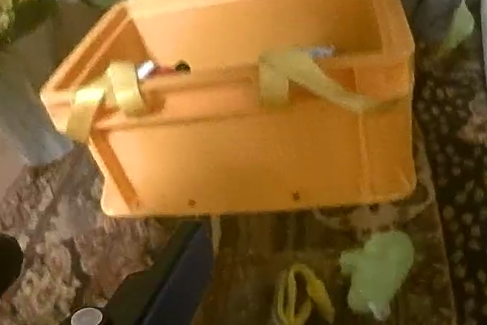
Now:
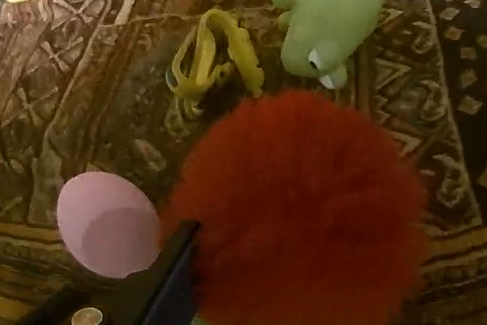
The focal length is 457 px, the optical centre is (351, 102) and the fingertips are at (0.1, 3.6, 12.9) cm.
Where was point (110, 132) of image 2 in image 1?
out of view
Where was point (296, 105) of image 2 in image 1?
out of view
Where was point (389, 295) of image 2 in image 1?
out of view
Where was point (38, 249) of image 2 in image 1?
out of view
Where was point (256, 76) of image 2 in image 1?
[330, 311]
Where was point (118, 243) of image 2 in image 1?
out of view
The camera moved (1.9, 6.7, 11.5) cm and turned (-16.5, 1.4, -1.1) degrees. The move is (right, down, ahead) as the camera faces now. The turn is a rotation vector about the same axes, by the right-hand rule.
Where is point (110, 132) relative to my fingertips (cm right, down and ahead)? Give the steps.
Same point in image 1: out of view, so can't triangulate
Depth by eye ≈ 20.3 cm
Right of the camera ≈ -11.9 cm
Down from the camera ≈ 1.5 cm
Offset = (right, down, depth) − fingertips = (-11.9, 1.5, 20.3) − (0.1, 3.6, 12.9) = (-12.0, -2.1, 7.4) cm
Would closing now pinch that exact spot? no
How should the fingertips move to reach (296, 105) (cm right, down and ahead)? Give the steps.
Same point in image 1: out of view, so can't triangulate
Depth by eye ≈ 12.1 cm
Right of the camera = (x − centre x) × depth ÷ focal length = (296 − 351) × 12.1 ÷ 457 = -1.5 cm
Down from the camera = (y − centre y) × depth ÷ focal length = (105 − 102) × 12.1 ÷ 457 = 0.1 cm
Offset = (right, down, depth) − fingertips = (-1.5, 0.1, 12.1) − (0.1, 3.6, 12.9) = (-1.6, -3.5, -0.8) cm
Would closing now pinch that exact spot? no
